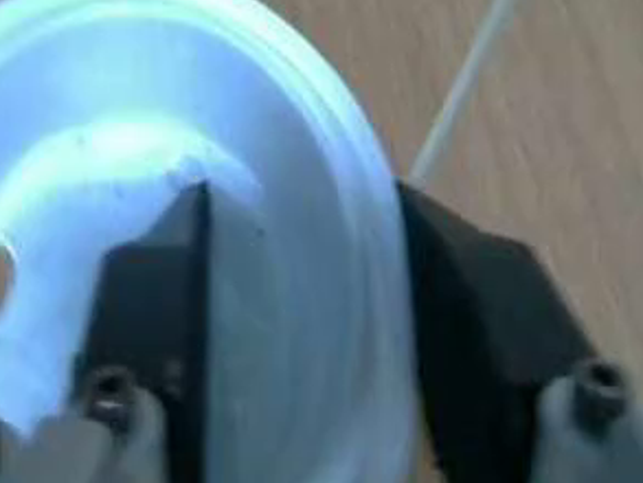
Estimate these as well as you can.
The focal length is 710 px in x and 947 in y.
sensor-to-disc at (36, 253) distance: 13.0 cm
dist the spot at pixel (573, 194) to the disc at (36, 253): 10.5 cm
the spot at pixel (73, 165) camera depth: 13.3 cm
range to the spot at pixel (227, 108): 13.4 cm
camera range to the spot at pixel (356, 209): 12.6 cm
